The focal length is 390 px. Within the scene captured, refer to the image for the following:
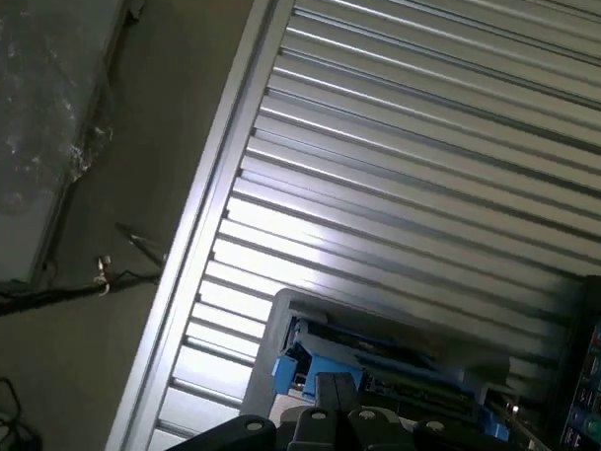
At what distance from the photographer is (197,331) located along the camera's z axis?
34.9cm

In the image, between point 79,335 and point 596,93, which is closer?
point 596,93

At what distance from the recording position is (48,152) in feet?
3.447

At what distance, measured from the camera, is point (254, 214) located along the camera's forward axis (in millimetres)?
355

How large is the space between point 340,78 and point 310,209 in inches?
4.95

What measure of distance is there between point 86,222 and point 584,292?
1.263 metres

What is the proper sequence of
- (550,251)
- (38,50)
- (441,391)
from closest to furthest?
(441,391)
(550,251)
(38,50)

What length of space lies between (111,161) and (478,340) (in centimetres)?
119.0

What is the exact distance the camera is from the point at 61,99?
106.5 centimetres

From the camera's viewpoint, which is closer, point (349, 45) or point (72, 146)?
point (349, 45)

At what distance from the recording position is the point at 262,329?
346mm

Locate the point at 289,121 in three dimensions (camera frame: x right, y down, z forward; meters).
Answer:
(-0.010, -0.096, 0.363)

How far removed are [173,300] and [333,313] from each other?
14.6 centimetres

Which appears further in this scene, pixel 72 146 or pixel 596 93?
pixel 72 146

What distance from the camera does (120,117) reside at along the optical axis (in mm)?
1224

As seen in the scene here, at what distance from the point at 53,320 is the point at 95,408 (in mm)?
298

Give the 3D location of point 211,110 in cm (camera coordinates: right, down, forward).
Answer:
(-27.6, -35.8, 121.4)

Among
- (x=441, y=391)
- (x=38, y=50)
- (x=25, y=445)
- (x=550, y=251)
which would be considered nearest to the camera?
(x=441, y=391)

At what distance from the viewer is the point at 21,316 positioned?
119.3 centimetres

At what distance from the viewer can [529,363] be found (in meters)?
0.338

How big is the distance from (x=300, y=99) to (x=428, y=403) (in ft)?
0.906

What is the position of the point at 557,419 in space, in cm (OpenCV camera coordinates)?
(21.9, 16.6, 32.3)

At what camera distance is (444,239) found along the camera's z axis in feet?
1.142
